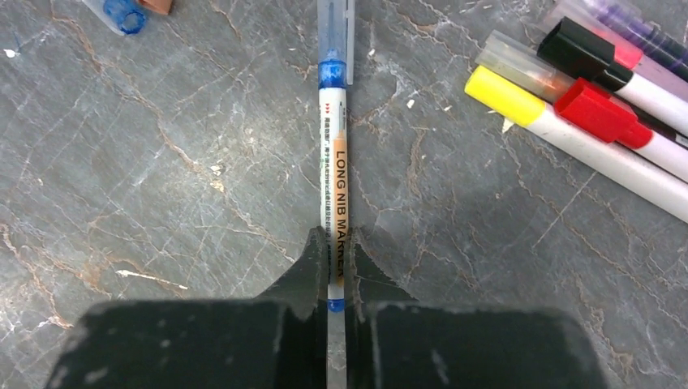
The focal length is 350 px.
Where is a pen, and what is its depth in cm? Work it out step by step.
Pixel: (612, 160)
Endpoints: (574, 157), (588, 134)
Size in the image = sqrt((588 - 574)^2 + (157 - 134)^2) = 27 px
Real size ≈ 1.0 cm
Distance = focal length * real size / size in the image = 350 * 1.0 / 27 = 13.0 cm
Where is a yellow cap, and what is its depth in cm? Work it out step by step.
Pixel: (491, 88)
Endpoints: (470, 77), (537, 117)
Size in the image = sqrt((537 - 470)^2 + (117 - 77)^2) = 78 px
Real size ≈ 3.1 cm
Distance = focal length * real size / size in the image = 350 * 3.1 / 78 = 13.9 cm
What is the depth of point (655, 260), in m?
0.150
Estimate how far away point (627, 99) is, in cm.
13.4
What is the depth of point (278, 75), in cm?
15.2
